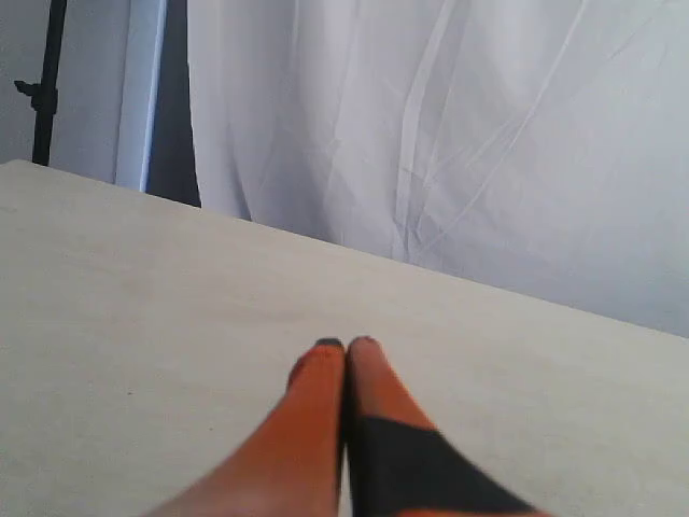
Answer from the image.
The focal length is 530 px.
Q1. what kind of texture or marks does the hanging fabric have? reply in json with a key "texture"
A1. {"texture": "creases and soft folds"}

Q2. Quick check: how far is point [388, 94] from point [619, 461]? Answer in centimeters. Round it. Just the number.
A2. 55

Q3. How far does the camera sit from point [167, 403]? Answer in centimeters. Round it. Just the number.
A3. 38

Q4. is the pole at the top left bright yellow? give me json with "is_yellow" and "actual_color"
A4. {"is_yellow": false, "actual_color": "black"}

Q5. What depth does the camera see the dark stand at [46, 86] at? Answer in centimeters. Round it. Just the number.
A5. 92

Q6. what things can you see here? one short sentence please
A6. a pale tabletop, a hanging white sheet, a black pole and the gripper's orange and black fingers.

Q7. Say how far the dark stand at [46, 86] is from point [167, 403]. Answer in centimeters. Round it. Just the number.
A7. 76

